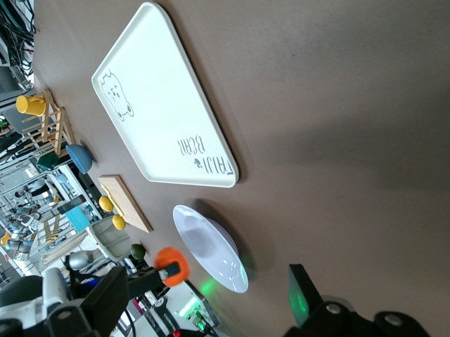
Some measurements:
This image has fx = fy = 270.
Does the plate at [208, 241] appear to the right of the jaws? (yes/no)
Answer: no
Does the tray at [148, 88] lie more than 10 inches away from the gripper's fingertips in a direct line? (yes/no)
Answer: yes
Would the fingertips stop short of the plate at [208, 241] with the gripper advancing 20 inches? (yes/no)
Answer: no
If the tray at [148, 88] were slid to the plate at [208, 241], which way would it move in the image, down or up?
Answer: down
